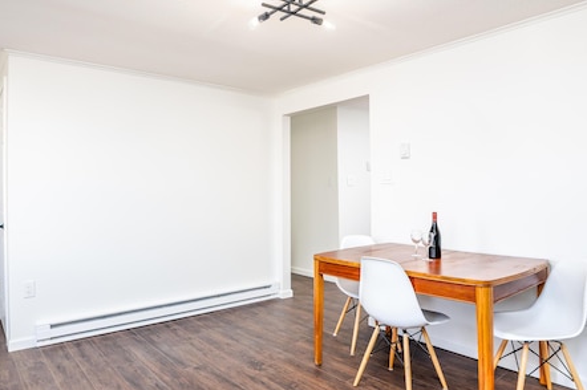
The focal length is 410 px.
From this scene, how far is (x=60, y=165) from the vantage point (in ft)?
10.5

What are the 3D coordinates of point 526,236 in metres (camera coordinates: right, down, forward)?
(1.48, 0.27, 2.76)

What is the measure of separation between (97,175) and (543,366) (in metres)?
3.48

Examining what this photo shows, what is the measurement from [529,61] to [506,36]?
0.24 m

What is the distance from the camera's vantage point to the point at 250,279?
176 inches

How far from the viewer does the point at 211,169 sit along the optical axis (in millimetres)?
4156

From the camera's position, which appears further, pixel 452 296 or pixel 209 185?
pixel 209 185

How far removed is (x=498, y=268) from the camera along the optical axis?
7.82ft

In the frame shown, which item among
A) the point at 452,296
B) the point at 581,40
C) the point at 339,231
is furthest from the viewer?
the point at 339,231

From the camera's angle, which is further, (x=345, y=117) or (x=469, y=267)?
(x=345, y=117)

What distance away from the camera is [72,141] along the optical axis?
326cm

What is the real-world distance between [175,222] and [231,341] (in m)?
1.29

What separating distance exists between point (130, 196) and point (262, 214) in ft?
4.96

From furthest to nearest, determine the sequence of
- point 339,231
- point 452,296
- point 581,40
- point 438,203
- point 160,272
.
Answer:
point 339,231
point 160,272
point 438,203
point 581,40
point 452,296

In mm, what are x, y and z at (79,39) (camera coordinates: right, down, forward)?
(-1519, -1102, 2799)

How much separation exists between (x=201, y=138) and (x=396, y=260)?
234cm

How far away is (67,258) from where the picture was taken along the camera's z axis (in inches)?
127

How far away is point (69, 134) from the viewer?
3.25 m

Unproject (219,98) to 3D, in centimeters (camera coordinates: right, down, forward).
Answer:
(-78, -100, 423)

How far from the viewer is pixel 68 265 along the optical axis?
10.6ft

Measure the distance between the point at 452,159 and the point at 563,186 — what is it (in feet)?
2.33

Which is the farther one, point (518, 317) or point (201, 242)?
point (201, 242)

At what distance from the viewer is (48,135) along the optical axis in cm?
314
